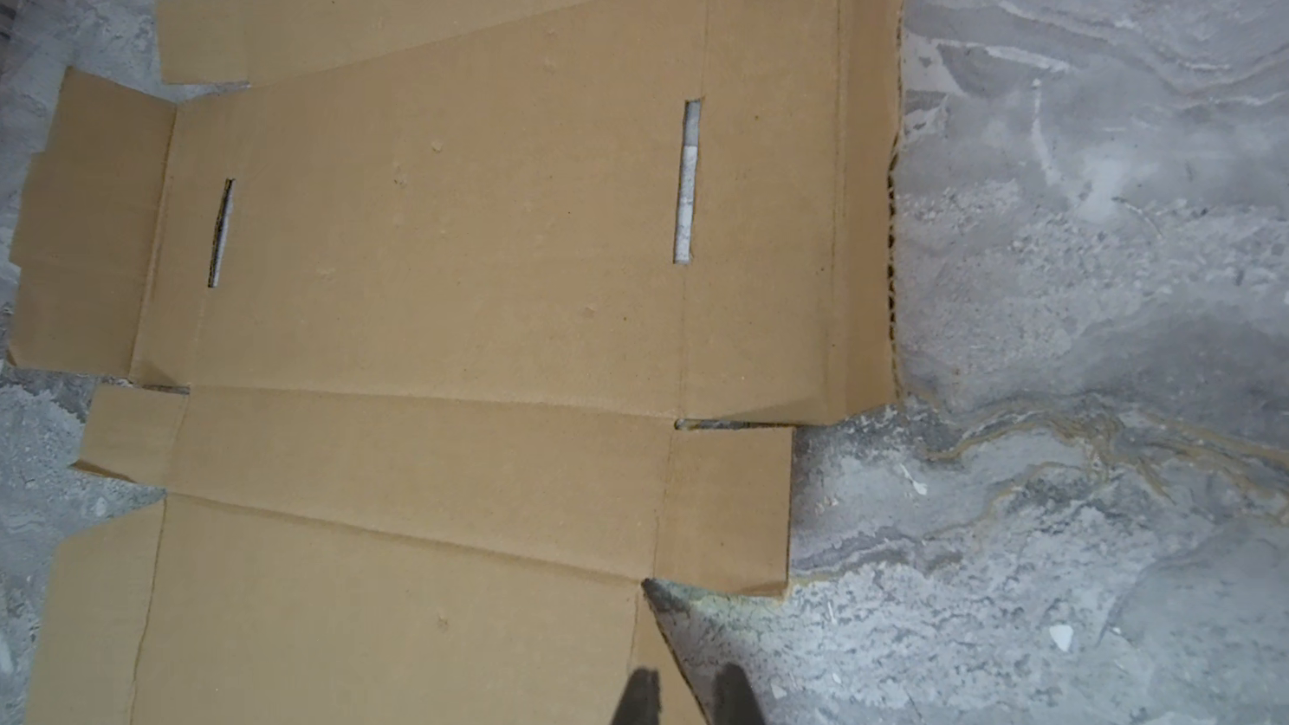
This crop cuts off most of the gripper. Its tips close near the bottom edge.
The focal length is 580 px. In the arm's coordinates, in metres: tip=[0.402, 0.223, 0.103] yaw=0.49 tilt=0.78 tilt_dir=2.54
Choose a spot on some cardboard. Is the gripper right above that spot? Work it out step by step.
Cardboard: at (391, 307)
Going straight down, the gripper lands at: (797, 607)
Gap right in the image ~ -0.174 m
Gap up in the image ~ 0.107 m
Image right, in the arm's axes = (cos(yaw), sin(yaw)) = (cos(0.49), sin(0.49)) = (0.882, 0.471)
Image up, in the arm's axes = (-sin(yaw), cos(yaw)) = (-0.471, 0.882)
Move = gap right * image right + gap up * image up = -0.174 * (0.882, 0.471) + 0.107 * (-0.471, 0.882) = (-0.204, 0.012) m
New position = tip + move = (0.402, 0.223) + (-0.204, 0.012) = (0.198, 0.235) m
Length of the move = sqrt((-0.204)**2 + 0.012**2) = 0.204 m
Lined up (within 0.02 m)? 0.204 >= 0.02, so no
